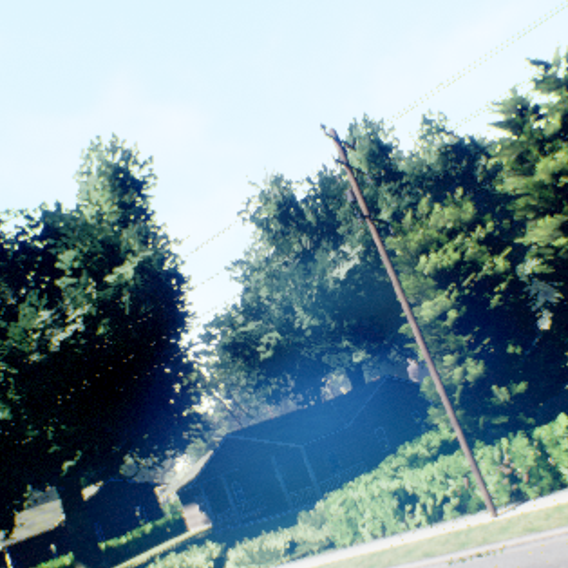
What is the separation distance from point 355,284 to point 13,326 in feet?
84.7

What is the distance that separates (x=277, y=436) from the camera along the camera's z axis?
3355 centimetres

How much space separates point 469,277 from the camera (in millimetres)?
31515

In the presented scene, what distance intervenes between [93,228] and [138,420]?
33.8 feet

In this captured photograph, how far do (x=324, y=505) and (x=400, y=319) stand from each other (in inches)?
1105

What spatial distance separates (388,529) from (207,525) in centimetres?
3236

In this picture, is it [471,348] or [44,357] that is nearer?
[44,357]

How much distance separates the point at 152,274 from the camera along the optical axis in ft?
94.2

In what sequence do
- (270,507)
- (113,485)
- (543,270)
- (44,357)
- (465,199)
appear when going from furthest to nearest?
1. (113,485)
2. (543,270)
3. (465,199)
4. (270,507)
5. (44,357)

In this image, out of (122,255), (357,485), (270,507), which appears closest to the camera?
(357,485)

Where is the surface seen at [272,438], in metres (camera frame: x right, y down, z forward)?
(-0.66, 9.19, 33.24)

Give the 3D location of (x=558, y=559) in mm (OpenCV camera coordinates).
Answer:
(5265, 5312, 10373)

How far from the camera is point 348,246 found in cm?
4573

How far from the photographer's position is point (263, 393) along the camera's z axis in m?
56.4

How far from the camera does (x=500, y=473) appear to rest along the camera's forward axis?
15343 mm

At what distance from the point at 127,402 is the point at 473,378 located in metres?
16.8

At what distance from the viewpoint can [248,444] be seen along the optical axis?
35.0 m

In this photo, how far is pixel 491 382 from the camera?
98.5 feet

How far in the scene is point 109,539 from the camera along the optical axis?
158ft

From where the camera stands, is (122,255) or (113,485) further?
(113,485)

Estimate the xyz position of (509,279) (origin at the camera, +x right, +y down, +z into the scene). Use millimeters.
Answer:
(15817, -158, 40064)

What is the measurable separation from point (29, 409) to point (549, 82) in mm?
43405

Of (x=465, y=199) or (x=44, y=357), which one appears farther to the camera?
(x=465, y=199)
